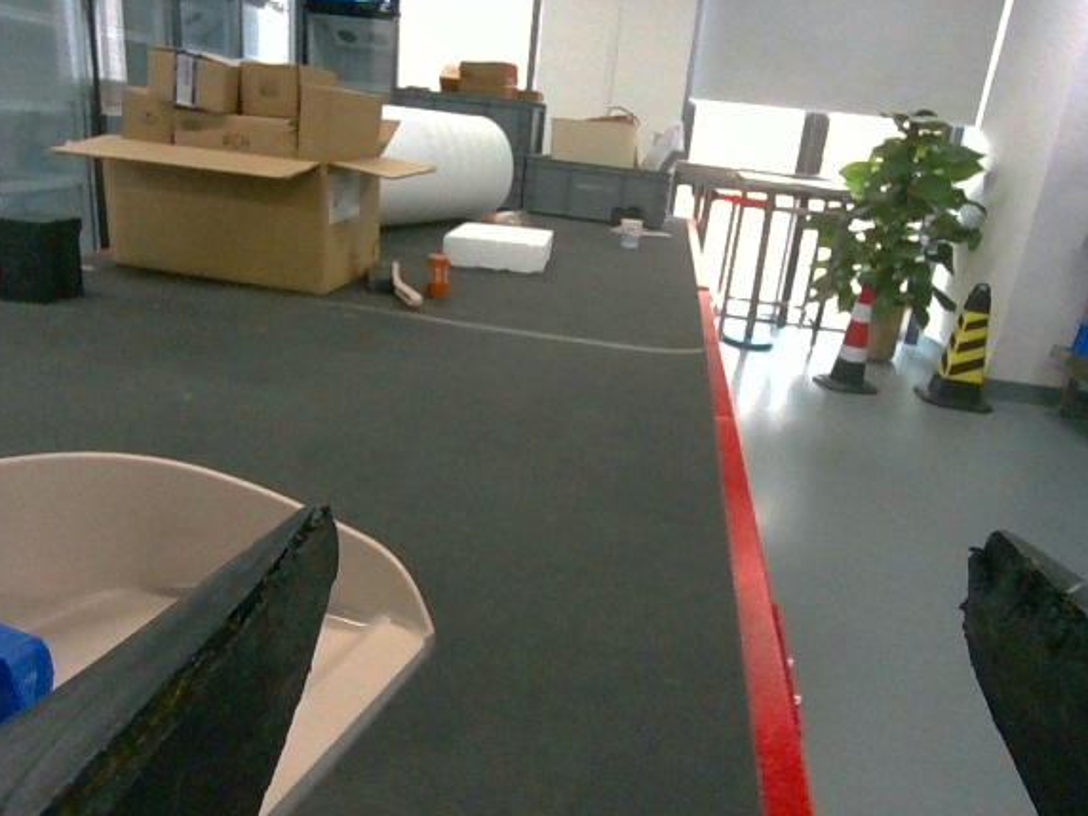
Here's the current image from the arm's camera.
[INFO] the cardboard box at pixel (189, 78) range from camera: 1.5 metres.
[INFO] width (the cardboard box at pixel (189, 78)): 0.1 metres.
